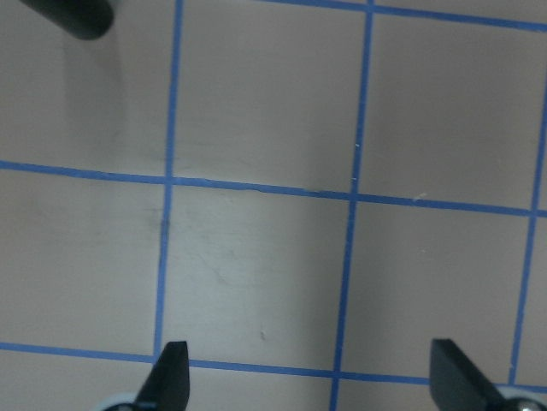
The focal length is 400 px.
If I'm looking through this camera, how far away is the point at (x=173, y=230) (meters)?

Somewhere near 0.515 meters.

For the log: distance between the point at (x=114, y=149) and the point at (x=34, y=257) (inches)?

About 6.9 inches, straight-line.

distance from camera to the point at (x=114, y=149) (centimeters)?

About 50.7 centimeters.

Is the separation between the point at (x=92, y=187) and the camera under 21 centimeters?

Nope.

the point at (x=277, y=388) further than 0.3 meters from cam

Yep.

